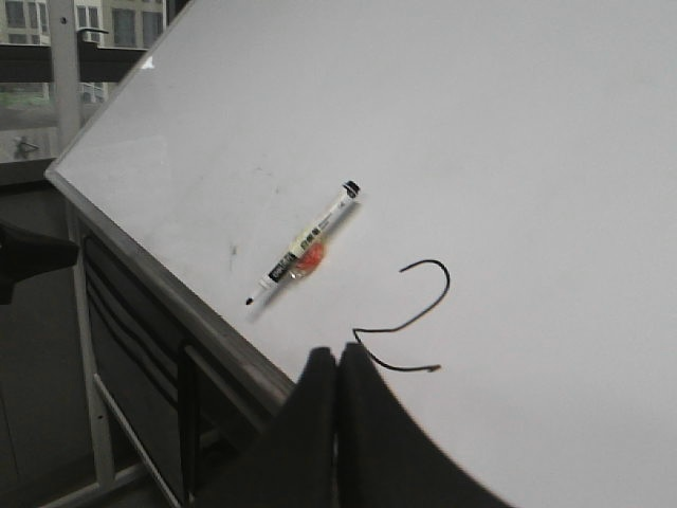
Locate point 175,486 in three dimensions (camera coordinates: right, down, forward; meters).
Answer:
(-0.257, 0.373, 0.801)

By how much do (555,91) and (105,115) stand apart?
0.73 meters

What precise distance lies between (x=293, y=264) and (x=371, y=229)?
0.235 ft

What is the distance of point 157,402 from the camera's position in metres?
0.77

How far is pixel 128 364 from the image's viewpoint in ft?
2.78

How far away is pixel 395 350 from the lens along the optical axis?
0.36 meters

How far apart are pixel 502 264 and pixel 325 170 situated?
21.0cm

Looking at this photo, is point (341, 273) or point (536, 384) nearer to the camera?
point (536, 384)

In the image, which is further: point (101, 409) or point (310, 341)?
point (101, 409)

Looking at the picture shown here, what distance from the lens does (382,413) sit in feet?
0.27

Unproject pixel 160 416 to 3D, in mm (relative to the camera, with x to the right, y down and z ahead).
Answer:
(-270, 257, 773)

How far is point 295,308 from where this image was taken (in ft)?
1.41

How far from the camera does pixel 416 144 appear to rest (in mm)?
444

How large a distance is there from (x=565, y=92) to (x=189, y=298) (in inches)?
14.76

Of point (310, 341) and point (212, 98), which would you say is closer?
point (310, 341)

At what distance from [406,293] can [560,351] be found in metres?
0.11

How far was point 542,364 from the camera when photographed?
0.30 meters

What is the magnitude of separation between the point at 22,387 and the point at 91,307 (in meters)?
0.30

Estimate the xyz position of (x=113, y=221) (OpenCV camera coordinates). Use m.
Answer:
(-0.294, -0.027, 0.670)

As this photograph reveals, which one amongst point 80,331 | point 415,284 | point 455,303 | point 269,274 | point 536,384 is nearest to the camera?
point 536,384

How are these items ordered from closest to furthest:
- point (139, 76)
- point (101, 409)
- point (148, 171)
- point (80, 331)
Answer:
1. point (148, 171)
2. point (139, 76)
3. point (80, 331)
4. point (101, 409)

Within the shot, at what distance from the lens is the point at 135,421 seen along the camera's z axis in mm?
908

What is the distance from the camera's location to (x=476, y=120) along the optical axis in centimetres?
41.8
